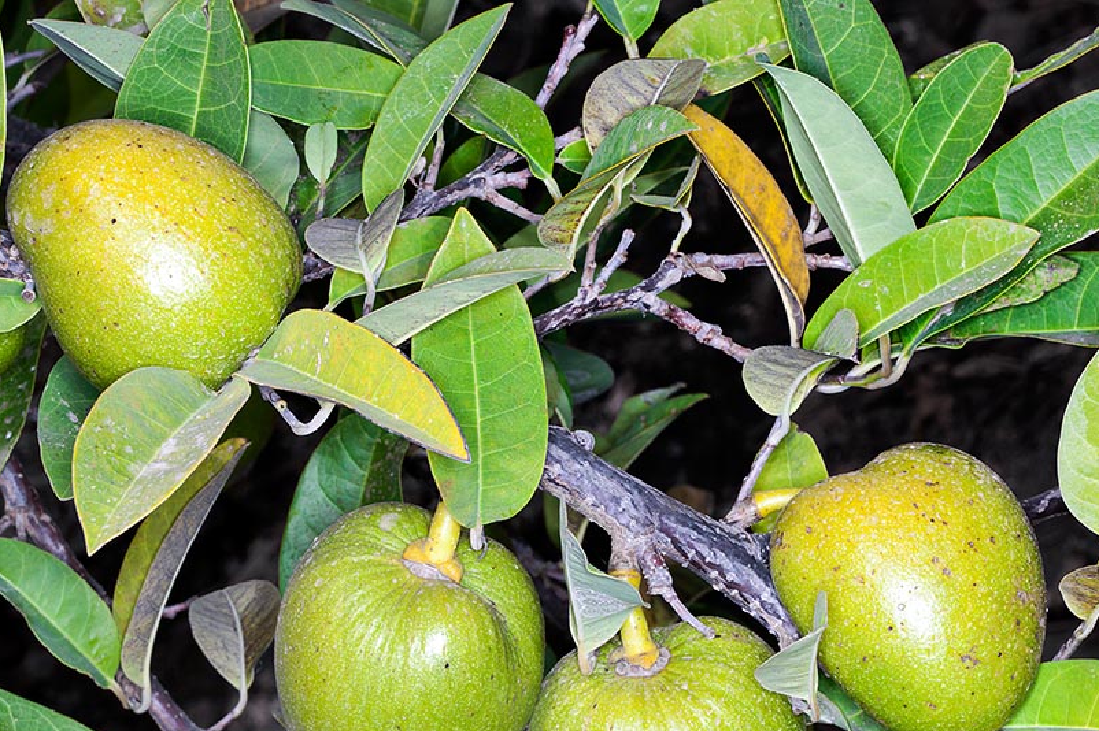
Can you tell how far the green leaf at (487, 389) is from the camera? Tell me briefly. Depth: 541 millimetres.
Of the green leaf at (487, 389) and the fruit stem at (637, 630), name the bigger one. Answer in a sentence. The bigger one is the green leaf.
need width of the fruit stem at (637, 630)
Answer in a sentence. That'd be about 8 millimetres.
